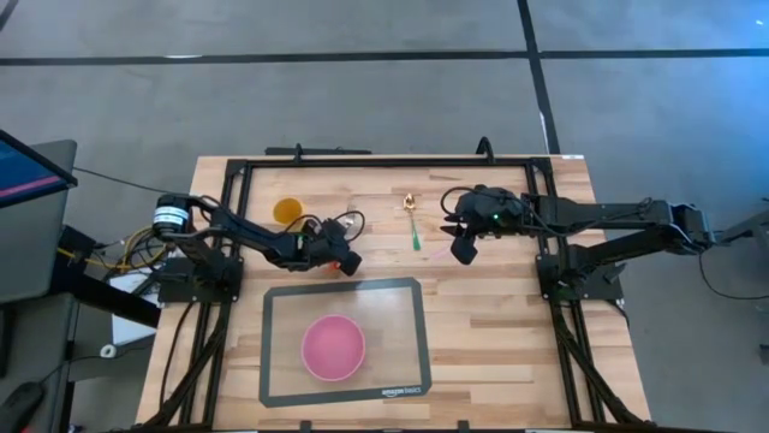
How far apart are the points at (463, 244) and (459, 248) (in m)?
0.01
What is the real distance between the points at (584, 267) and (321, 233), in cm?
62.1
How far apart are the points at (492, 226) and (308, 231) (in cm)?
46.2
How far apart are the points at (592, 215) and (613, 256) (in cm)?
17.7
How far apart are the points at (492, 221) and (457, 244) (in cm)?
8.7
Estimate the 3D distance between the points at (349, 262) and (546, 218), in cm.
46.1
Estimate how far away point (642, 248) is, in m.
0.77
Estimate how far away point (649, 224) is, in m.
0.68
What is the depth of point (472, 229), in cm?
84.3
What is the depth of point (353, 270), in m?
0.94
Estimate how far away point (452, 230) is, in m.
0.88
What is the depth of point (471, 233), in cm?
84.6
